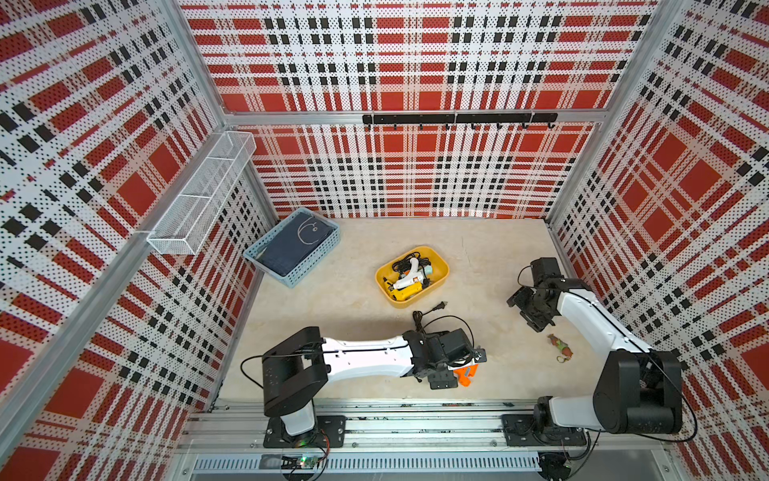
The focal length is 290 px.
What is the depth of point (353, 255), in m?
1.122
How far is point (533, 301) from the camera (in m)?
0.739
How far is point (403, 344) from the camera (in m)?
0.562
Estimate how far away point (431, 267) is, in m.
1.033
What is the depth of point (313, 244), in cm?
104.5
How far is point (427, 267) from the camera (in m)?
1.038
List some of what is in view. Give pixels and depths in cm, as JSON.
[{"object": "dark blue folded cloth", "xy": [304, 231], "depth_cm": 109.3}]
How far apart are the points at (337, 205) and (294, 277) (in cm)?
38.2
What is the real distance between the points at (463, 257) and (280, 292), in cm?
67.9
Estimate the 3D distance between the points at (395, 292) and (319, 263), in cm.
32.7
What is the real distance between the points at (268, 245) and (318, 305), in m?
0.310
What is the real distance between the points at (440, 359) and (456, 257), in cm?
56.2
